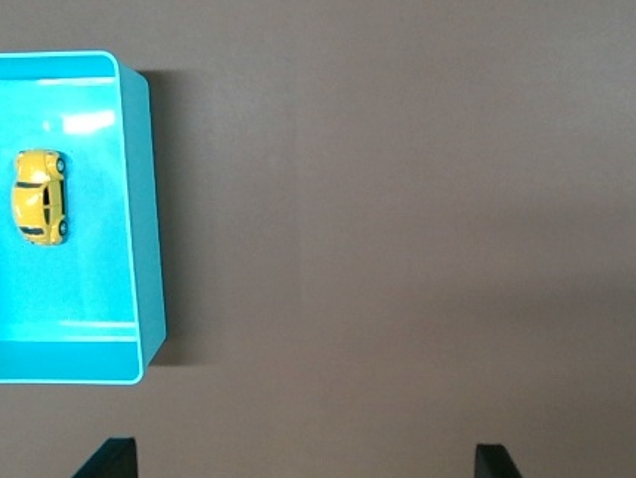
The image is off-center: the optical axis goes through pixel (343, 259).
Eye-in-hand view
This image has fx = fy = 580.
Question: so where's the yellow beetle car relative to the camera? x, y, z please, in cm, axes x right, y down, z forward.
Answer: (-32.8, -6.3, 61.1)

